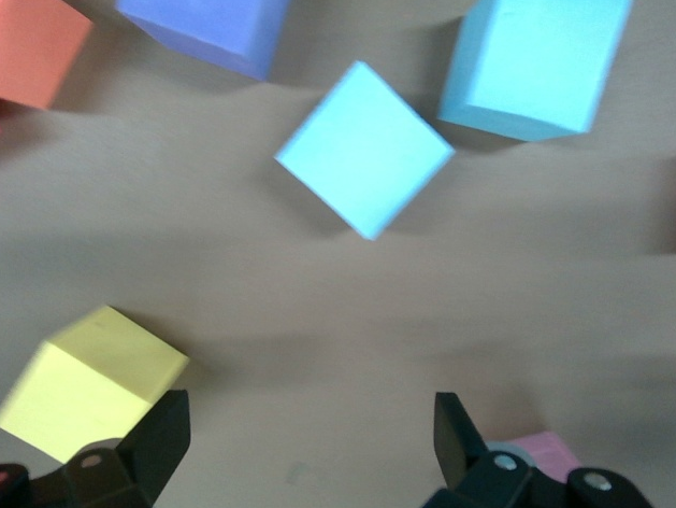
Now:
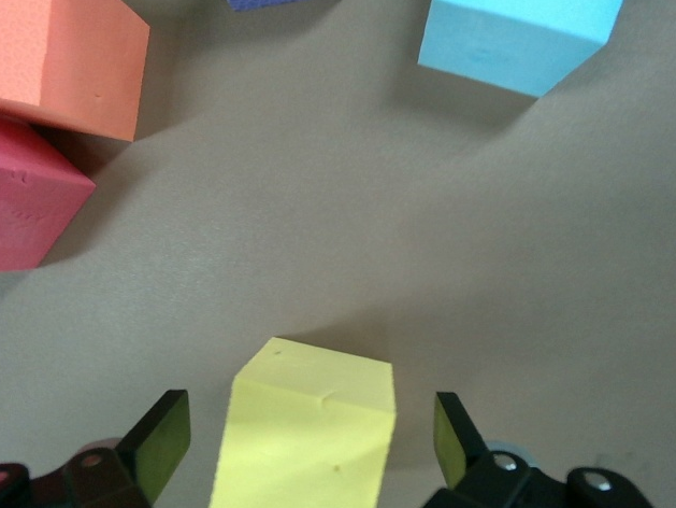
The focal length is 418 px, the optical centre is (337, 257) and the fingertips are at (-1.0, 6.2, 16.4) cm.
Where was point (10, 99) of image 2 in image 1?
out of view
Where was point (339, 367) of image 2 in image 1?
[139, 350]
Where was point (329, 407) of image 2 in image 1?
[106, 383]
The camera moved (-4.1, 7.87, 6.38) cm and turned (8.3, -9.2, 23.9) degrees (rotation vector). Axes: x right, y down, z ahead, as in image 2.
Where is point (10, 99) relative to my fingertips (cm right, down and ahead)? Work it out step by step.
Same point in image 1: out of view, so can't triangulate
Depth by eye ~ 15.9 cm
Right of the camera ~ -12.6 cm
Down from the camera ~ -6.1 cm
Offset = (right, down, depth) - fingertips = (-12.6, -6.1, 15.9) - (-1.0, 6.2, 16.4) = (-11.6, -12.3, -0.5) cm
Between the fingers? no
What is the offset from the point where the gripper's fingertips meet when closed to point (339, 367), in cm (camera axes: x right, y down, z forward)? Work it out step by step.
Same point in image 1: (139, 350)
Lens distortion: small
Without the rotation = (139, 350) rotated by (-8.3, 9.2, -23.9) degrees = (272, 468)
Parallax in y = 468 - 367 = 101 px
Pixels from centre = 468 - 257 = 211 px
Depth = (focal length * move down - pixels from centre * move ahead) / parallax = (418 * 7.87 - 211 * 6.38) / 101 = (3289.66 - 1346.18) / 101 = 1943.48 / 101 = 19.2 cm
Right of the camera = (x - centre x) * depth / focal length = (339 - 337) * 19.2 / 418 = 0.1 cm
Down from the camera = (y - centre y) * depth / focal length = (367 - 257) * 19.2 / 418 = 5.1 cm
Offset = (right, down, depth) - fingertips = (0.1, 5.1, 19.2) - (-1.0, 6.2, 16.4) = (1.1, -1.1, 2.8) cm
Between the fingers? no
